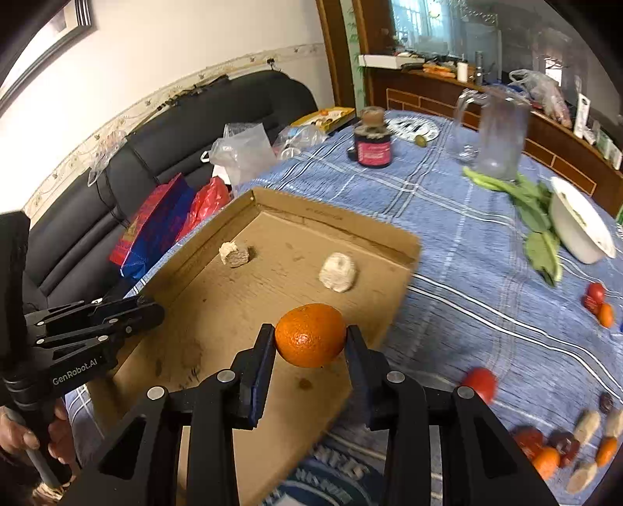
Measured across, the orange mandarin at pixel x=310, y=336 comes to three centimetres.
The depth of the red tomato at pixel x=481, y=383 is twelve centimetres.
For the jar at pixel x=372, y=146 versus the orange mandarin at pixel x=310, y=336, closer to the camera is the orange mandarin.
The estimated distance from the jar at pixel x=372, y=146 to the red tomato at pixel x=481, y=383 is thirty-one centimetres.
